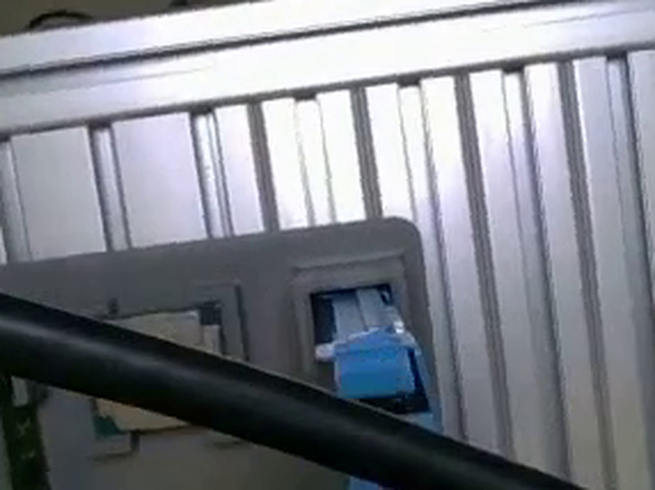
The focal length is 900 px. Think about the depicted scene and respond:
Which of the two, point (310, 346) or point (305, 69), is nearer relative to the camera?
point (310, 346)

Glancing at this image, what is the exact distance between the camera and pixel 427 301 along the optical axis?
0.344m

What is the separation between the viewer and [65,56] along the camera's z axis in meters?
0.345

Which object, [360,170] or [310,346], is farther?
[360,170]

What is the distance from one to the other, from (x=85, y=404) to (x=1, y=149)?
0.339 feet

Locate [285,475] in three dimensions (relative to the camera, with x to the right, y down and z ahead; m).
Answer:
(-0.016, 0.089, 0.347)

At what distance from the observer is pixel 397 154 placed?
1.139 ft

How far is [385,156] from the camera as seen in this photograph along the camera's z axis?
34.7cm

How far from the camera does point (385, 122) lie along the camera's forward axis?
34.7 centimetres

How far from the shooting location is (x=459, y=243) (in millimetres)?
349

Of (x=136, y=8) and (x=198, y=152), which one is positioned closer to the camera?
(x=198, y=152)

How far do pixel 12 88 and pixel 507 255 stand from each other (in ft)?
0.659

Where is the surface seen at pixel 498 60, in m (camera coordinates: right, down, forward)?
(0.065, -0.071, 0.345)

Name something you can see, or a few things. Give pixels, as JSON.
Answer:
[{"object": "black cable", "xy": [314, 401]}]

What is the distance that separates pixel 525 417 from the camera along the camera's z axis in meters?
0.353

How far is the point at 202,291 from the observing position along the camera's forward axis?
337mm

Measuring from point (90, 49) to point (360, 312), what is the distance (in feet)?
0.510

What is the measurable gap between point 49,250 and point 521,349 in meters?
0.187
